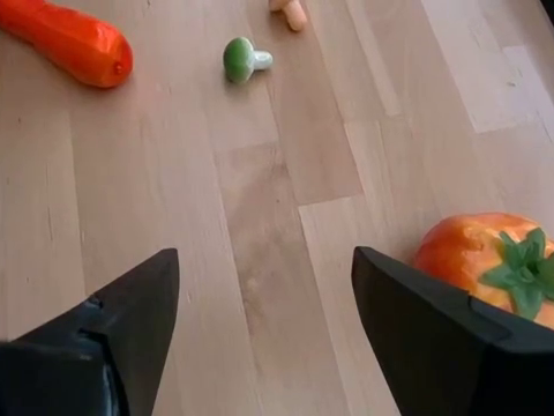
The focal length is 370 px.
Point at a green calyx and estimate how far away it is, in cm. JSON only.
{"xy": [529, 273], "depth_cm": 18.0}
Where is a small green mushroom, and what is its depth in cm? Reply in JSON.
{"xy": [244, 59], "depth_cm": 25.6}
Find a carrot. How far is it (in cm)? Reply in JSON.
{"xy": [77, 39], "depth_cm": 24.5}
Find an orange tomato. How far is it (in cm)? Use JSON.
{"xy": [462, 252], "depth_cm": 19.1}
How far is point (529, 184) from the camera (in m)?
0.261
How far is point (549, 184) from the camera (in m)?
0.262
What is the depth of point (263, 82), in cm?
27.6
